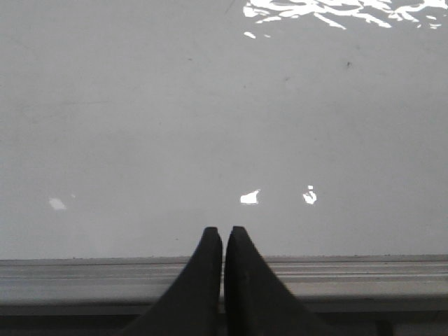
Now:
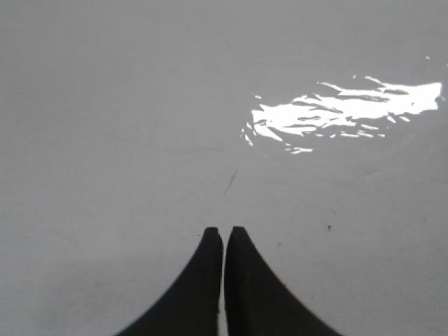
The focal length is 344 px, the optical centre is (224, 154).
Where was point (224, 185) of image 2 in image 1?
[227, 2]
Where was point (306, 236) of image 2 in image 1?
[320, 73]
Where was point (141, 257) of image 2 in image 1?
[120, 79]
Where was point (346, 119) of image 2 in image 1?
out of view
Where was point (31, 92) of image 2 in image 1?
out of view
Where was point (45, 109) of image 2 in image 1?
out of view
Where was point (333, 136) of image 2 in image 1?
out of view
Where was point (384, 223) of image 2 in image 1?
[414, 65]
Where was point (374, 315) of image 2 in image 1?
[380, 161]
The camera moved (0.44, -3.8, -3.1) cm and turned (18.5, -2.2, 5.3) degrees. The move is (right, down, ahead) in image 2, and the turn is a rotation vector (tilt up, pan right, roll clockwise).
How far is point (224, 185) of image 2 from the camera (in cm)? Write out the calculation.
In image 1: (227, 2)
Lens distortion: small
Without the rotation = (227, 2) rotated by (-18.5, 2.2, -5.3) degrees = (232, 121)
Shift in y = 121 - 185 = -64 px
Pixels from centre = 121 - 154 = -33 px
Depth = (focal length * move down - pixels from centre * move ahead) / shift = (344 * (-3.8) - (-33) * (-3.1)) / (-64) = (-1307.2 - 102.3) / (-64) = -1409.5 / (-64) = 22.0 cm
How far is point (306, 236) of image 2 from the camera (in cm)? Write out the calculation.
In image 1: (320, 73)
Lens distortion: small
Without the rotation = (320, 73) rotated by (-18.5, 2.2, -5.3) degrees = (329, 176)
Shift in y = 176 - 236 = -60 px
Pixels from centre = 176 - 154 = 22 px
Depth = (focal length * move down - pixels from centre * move ahead) / shift = (344 * (-3.8) - 22 * (-3.1)) / (-60) = (-1307.2 - (-68.2)) / (-60) = -1239 / (-60) = 20.6 cm
